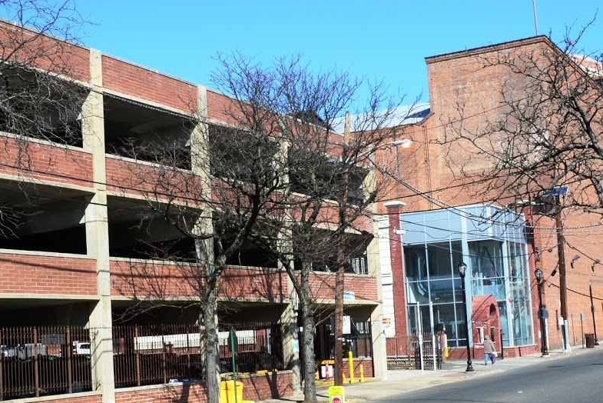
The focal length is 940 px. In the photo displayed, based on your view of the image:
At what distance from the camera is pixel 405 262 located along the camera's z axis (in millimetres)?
51708

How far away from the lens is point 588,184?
18.2m

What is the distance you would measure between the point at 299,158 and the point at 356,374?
13.9 m

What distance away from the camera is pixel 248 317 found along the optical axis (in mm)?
33803

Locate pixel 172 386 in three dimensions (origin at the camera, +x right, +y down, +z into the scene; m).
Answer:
(-3.53, 5.05, 25.41)

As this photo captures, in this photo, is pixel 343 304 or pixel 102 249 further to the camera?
pixel 343 304

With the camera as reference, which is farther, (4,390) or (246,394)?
(246,394)

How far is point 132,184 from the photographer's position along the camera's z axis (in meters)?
25.0

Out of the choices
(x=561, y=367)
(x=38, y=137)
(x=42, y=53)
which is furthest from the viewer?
(x=561, y=367)

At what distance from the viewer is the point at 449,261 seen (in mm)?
50336

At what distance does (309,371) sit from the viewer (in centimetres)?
2695

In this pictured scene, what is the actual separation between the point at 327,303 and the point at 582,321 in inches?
1518

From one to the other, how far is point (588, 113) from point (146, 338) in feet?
45.5

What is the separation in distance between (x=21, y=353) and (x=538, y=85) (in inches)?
499

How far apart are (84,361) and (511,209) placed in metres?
12.4

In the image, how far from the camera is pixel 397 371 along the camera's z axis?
140ft

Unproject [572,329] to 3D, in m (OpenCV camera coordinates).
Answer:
(18.13, 8.58, 63.09)

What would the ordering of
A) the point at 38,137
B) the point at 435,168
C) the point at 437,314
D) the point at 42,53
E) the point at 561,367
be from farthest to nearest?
the point at 435,168 → the point at 437,314 → the point at 561,367 → the point at 38,137 → the point at 42,53

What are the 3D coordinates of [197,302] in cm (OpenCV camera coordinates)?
(-297, 289, 2668)

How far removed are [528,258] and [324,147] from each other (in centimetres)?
3270

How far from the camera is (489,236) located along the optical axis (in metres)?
49.7

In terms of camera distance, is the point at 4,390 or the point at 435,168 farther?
the point at 435,168

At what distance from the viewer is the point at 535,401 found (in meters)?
23.3
